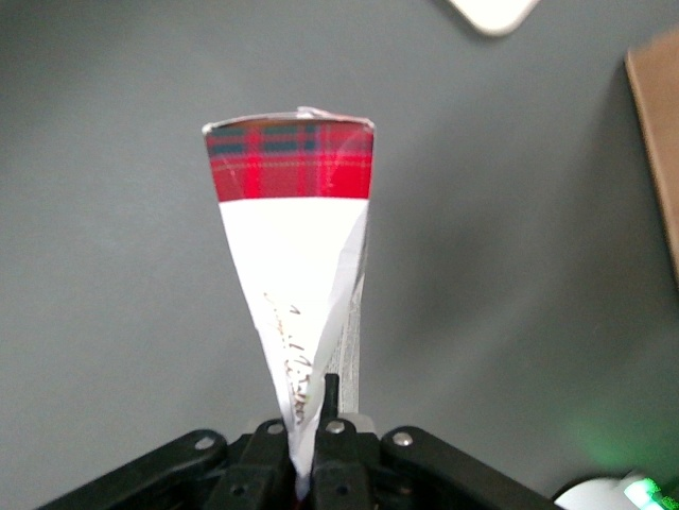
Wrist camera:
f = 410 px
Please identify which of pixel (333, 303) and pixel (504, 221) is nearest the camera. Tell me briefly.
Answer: Of pixel (333, 303) and pixel (504, 221), the lower depth value goes to pixel (333, 303).
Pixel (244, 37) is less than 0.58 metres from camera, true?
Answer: Yes
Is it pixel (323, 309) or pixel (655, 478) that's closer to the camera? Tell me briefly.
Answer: For pixel (323, 309) versus pixel (655, 478), closer to the camera is pixel (323, 309).
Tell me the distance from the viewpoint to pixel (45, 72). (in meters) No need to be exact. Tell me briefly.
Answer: Measured from the camera, pixel (45, 72) is 0.40 metres away.
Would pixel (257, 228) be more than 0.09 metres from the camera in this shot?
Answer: Yes
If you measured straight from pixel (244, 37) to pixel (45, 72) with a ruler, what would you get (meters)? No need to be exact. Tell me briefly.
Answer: Measured in 3D, the distance from pixel (244, 37) to pixel (45, 72) is 0.20 metres.
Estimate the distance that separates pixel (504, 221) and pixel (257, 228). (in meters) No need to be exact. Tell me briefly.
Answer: The 3D distance between pixel (504, 221) and pixel (257, 228) comes to 0.41 metres.
